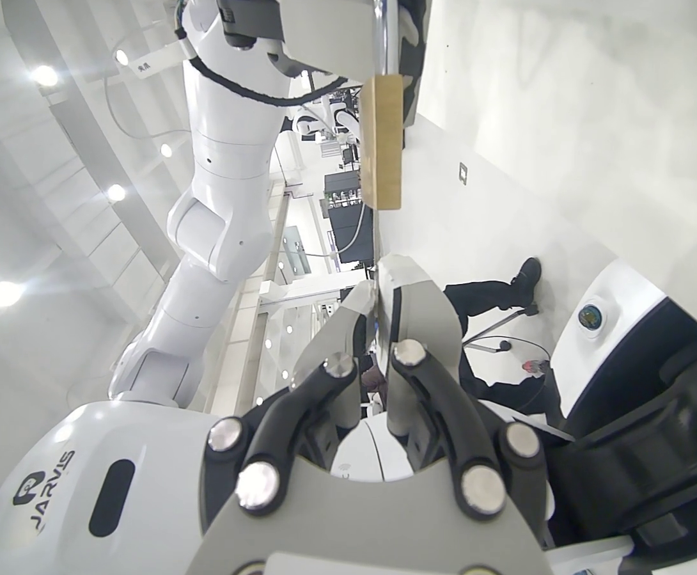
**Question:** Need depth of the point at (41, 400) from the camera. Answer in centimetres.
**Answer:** 263.0 centimetres

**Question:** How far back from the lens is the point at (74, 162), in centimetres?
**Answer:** 310.5 centimetres

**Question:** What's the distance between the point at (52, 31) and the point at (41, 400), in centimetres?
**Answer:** 366.6 centimetres

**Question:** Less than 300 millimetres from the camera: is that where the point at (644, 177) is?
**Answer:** yep

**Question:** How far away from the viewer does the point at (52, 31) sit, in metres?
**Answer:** 2.766 metres

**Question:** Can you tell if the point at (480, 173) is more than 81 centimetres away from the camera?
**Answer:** yep

